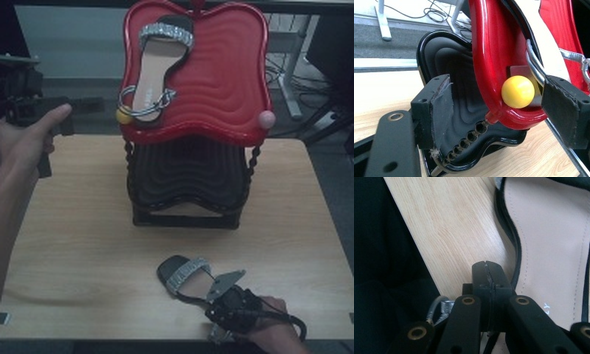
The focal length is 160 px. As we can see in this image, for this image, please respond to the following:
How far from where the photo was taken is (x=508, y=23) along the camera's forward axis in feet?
0.65

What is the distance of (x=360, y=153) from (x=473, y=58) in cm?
12.9

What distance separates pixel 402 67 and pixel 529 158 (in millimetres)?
1163

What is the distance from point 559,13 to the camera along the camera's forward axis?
11.52 inches

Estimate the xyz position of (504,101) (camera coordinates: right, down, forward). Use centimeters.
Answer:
(3.2, 1.3, 15.5)

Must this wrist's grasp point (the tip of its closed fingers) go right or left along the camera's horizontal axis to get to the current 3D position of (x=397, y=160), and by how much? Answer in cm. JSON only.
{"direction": "left", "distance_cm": 4.4}

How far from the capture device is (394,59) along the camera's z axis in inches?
52.70

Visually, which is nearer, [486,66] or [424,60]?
[486,66]

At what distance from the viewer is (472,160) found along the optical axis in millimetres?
337

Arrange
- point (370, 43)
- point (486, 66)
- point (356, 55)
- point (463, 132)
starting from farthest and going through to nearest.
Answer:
point (370, 43) > point (356, 55) > point (463, 132) > point (486, 66)

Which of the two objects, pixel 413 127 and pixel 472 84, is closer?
pixel 413 127

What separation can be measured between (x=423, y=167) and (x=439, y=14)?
204.3 centimetres

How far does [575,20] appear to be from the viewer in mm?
1046

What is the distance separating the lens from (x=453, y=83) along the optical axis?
368 millimetres

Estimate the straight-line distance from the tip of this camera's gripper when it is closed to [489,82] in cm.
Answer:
5.2

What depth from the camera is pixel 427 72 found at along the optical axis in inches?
12.96

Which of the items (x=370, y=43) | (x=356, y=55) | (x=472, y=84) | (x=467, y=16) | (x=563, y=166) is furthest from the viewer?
(x=467, y=16)

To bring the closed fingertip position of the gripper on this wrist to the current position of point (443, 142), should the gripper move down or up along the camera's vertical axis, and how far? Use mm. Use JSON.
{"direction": "down", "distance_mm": 103}

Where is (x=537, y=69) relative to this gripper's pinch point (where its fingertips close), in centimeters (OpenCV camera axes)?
(2.9, -2.2, 0.5)

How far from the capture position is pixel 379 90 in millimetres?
460

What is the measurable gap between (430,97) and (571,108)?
69 millimetres

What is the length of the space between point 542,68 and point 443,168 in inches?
10.84

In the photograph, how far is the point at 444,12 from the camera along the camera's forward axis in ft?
7.06

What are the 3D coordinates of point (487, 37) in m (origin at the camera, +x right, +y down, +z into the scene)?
(0.017, -0.055, 0.171)

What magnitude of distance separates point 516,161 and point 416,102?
510 mm

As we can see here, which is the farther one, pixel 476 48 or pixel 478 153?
pixel 478 153

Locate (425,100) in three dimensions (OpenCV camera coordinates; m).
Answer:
(-0.022, 0.006, 0.078)
